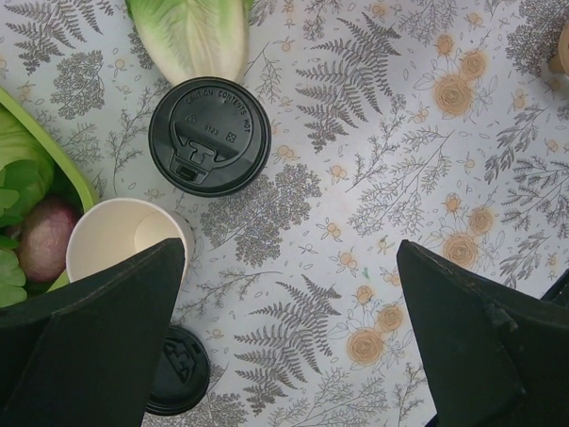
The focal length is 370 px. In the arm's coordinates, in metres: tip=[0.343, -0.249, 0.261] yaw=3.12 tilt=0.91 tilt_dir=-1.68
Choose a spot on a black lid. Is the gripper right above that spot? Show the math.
Black lid: at (210, 137)
Where the gripper would land: (268, 227)
Offset right in the picture ≈ -0.047 m
Offset up in the picture ≈ 0.069 m
Picture right, in the arm's axes = (cos(yaw), sin(yaw)) = (cos(3.12), sin(3.12)) = (-1.000, 0.022)
Picture up, in the arm's axes = (-sin(yaw), cos(yaw)) = (-0.022, -1.000)
Move = offset right × picture right + offset up × picture up = -0.047 × (-1.000, 0.022) + 0.069 × (-0.022, -1.000) = (0.045, -0.070) m
Target = tip + move = (0.343, -0.249) + (0.045, -0.070) = (0.388, -0.319) m
Length of the move = √(0.045² + (-0.070)²) = 0.083 m
Lined up (within 0.02 m)? 0.083 ≥ 0.02, so no
